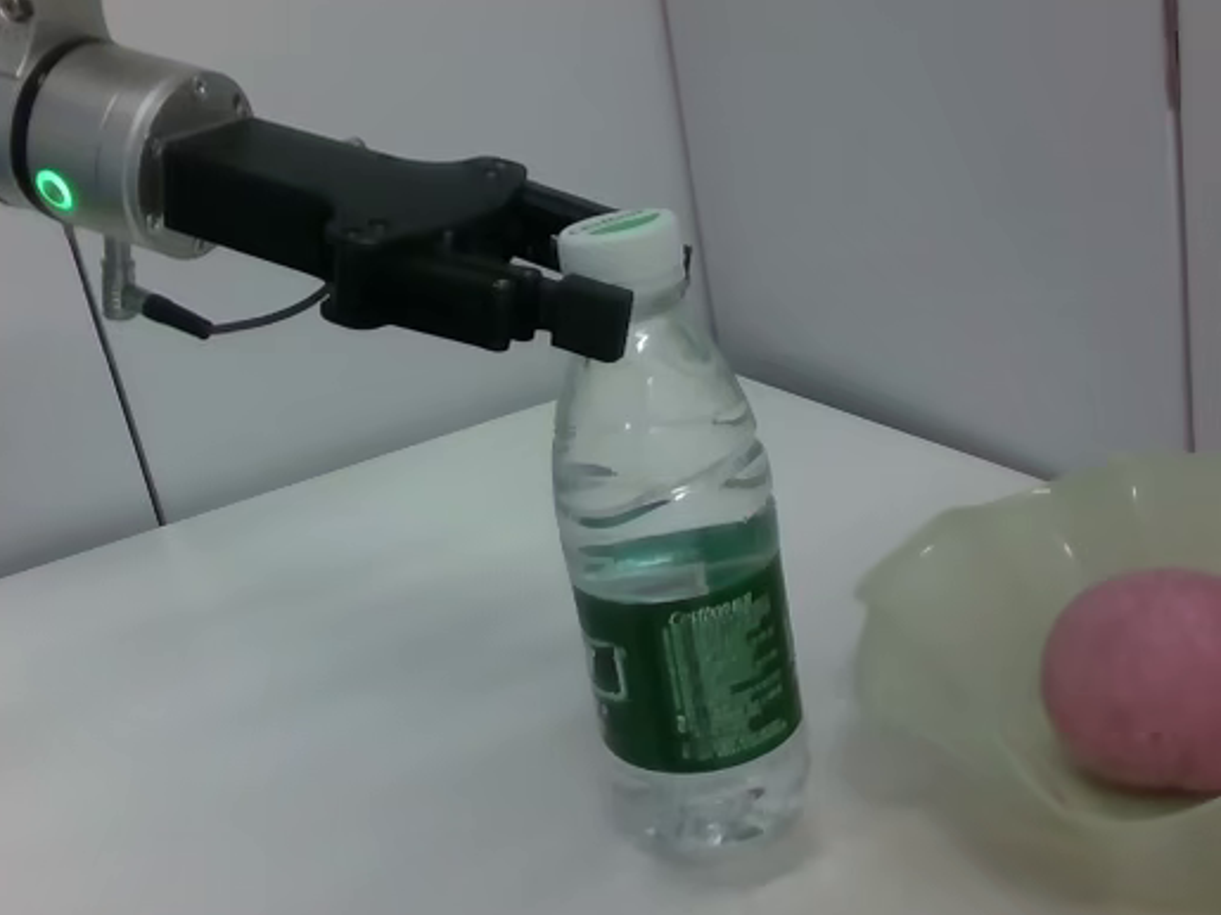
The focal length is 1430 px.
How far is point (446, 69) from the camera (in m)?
0.812
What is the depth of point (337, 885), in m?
0.452
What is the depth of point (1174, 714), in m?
0.375
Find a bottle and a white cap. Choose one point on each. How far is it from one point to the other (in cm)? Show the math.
Bottle: at (660, 461), depth ≈ 37.2 cm
White cap: at (629, 247), depth ≈ 36.3 cm
Offset across the image ≈ 5.5 cm
Depth offset = 37.2 − 36.3 = 0.9 cm
Distance = √(offset across the image² + depth offset²) = √(5.5² + 0.9²) = 5.6 cm
